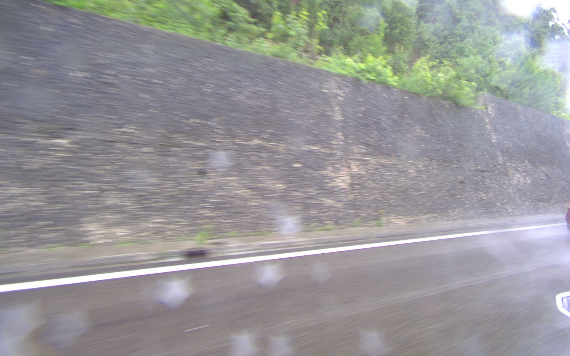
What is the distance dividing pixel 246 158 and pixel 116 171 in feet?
9.82

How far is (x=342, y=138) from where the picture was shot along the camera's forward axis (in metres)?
9.56

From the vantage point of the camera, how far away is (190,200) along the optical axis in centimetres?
679

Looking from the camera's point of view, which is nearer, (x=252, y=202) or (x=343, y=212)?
(x=252, y=202)

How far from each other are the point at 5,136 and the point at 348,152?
8332 mm

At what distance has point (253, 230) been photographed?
7251 mm

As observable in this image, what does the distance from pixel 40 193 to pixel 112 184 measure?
46.2 inches

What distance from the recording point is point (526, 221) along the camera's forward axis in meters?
9.16

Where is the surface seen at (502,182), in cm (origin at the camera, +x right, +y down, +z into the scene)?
(1036, 8, 1404)

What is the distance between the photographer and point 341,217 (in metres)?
8.67

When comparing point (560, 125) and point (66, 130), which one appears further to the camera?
point (560, 125)

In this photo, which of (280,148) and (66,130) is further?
(280,148)

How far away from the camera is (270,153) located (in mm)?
8093

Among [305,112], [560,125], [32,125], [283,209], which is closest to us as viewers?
[32,125]

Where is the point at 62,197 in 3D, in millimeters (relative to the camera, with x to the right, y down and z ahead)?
(-4359, 316, 5668)

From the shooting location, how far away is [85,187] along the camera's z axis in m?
5.85

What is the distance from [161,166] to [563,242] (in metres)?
11.5

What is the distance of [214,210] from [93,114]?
3.22m

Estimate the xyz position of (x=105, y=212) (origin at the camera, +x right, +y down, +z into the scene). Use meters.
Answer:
(-3.67, 0.63, 5.91)

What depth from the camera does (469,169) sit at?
12670mm

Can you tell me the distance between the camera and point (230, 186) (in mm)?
7282

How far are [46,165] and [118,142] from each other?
4.35ft

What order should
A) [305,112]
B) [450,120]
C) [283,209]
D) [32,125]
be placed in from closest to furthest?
1. [32,125]
2. [283,209]
3. [305,112]
4. [450,120]
